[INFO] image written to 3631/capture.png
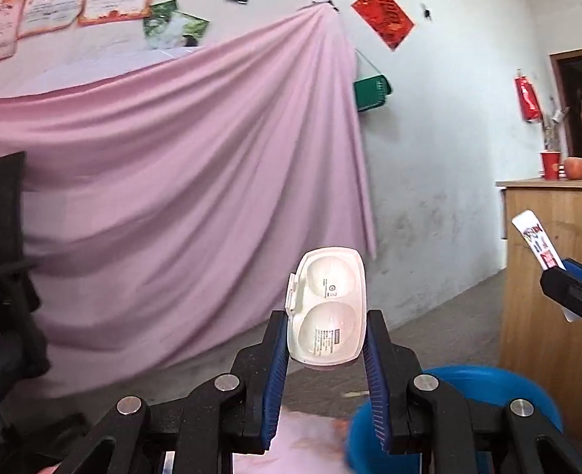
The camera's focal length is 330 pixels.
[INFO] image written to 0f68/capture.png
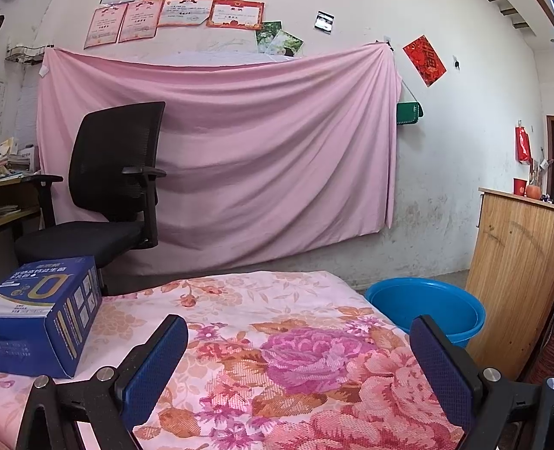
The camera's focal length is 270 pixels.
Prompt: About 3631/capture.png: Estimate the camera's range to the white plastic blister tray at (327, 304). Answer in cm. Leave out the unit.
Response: 11.8

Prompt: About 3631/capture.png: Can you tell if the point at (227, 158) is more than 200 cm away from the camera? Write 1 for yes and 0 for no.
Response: 0

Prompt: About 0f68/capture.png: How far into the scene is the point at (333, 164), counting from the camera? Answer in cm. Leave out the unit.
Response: 123.7

